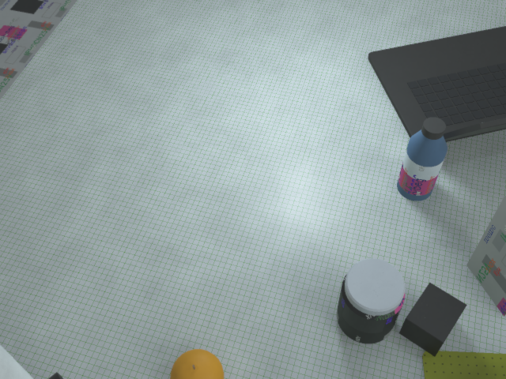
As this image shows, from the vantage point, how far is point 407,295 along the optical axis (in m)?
0.800

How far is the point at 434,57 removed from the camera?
106.0 cm

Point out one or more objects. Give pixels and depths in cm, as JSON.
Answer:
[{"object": "box", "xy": [432, 319], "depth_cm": 72.5}]

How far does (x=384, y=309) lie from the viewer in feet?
2.234

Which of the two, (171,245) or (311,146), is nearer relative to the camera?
(171,245)

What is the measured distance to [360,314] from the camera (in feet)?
2.287

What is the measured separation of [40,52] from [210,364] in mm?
732

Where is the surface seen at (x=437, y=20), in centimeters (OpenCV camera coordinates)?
(36.1, -33.2, 113.9)

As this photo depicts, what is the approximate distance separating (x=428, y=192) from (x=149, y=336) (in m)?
0.459

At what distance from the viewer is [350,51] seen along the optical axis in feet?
3.589

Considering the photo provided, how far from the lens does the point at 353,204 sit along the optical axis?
0.892 m

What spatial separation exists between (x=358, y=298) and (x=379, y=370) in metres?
0.120

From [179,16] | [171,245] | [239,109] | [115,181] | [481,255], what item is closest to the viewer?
[481,255]

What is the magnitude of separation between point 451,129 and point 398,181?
0.145 metres

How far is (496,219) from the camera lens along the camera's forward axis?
716 mm

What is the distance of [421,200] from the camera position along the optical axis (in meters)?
0.890

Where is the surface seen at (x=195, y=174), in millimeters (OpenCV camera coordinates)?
(-92, -25, 936)
